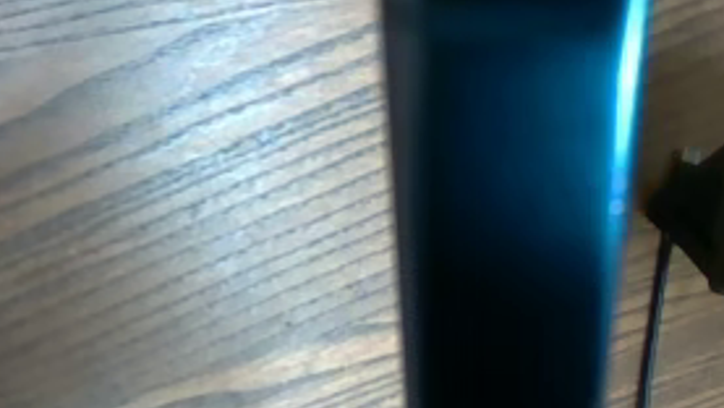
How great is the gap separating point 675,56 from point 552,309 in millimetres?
365

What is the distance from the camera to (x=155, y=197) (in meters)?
0.312

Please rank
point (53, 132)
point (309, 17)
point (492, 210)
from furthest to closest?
1. point (309, 17)
2. point (53, 132)
3. point (492, 210)

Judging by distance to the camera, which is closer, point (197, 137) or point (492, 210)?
point (492, 210)

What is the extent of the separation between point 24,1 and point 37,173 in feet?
0.181

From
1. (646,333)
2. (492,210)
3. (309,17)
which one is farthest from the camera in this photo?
(646,333)

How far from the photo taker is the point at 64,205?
0.994 ft

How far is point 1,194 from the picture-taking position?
0.977 feet

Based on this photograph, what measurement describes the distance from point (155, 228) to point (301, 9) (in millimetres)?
96

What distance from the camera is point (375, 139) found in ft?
1.103

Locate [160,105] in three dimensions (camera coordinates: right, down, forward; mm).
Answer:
(-68, -33, 313)

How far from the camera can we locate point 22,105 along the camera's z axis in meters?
0.300

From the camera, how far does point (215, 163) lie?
0.318 metres

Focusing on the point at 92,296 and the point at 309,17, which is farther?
the point at 309,17

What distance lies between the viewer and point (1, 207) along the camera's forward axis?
29.8 cm

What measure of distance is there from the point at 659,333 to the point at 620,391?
0.033 metres

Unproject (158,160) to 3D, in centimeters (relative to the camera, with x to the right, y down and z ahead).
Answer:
(-6.9, -1.4, 31.2)

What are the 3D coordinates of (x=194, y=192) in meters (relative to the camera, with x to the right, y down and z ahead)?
(-0.057, -0.003, 0.316)

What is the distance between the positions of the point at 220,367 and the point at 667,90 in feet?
0.750

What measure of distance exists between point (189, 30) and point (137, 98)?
0.030 meters

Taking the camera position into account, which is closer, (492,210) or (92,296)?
(492,210)

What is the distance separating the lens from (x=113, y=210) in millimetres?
308

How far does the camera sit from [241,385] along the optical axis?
32.0cm
